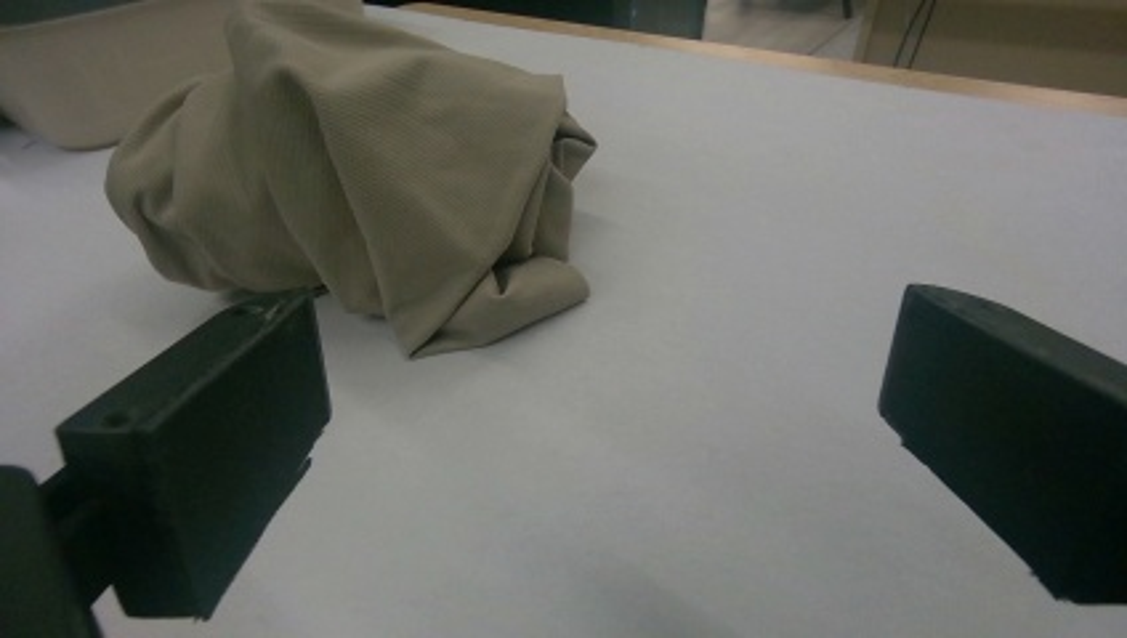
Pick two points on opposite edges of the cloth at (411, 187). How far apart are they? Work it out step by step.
True size ≈ 15.7 cm
Edges: (155, 107), (566, 236)
Apparent size = √((566 - 155)² + (236 - 107)²) = 431 px
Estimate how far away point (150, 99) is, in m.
0.374
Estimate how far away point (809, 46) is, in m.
2.652
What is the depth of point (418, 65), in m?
0.194
